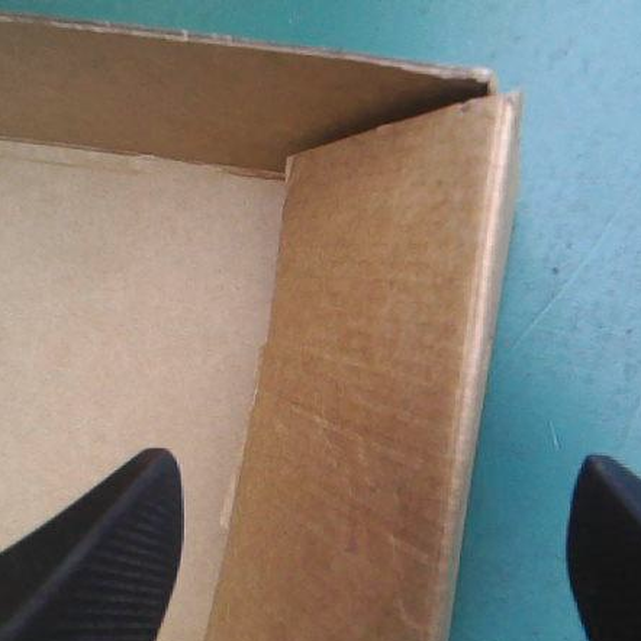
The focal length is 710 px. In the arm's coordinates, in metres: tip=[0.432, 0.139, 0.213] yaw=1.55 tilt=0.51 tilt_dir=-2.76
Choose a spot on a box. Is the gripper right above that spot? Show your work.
Box: at (219, 250)
Where the gripper would land: (447, 447)
Error right in the picture ≈ -0.083 m
Error up in the picture ≈ 0.069 m
Picture right, in the arm's axes = (cos(yaw), sin(yaw)) = (cos(1.55), sin(1.55)) = (0.021, 1.000)
Picture up, in the arm's axes = (-sin(yaw), cos(yaw)) = (-1.000, 0.021)
Move = error right × picture right + error up × picture up = -0.083 × (0.021, 1.000) + 0.069 × (-1.000, 0.021) = (-0.071, -0.082) m
Target = tip + move = (0.432, 0.139) + (-0.071, -0.082) = (0.361, 0.057) m
Distance to move = √((-0.071)² + (-0.082)²) = 0.108 m
Lined up (within 0.02 m)? 0.108 ≥ 0.02, so no
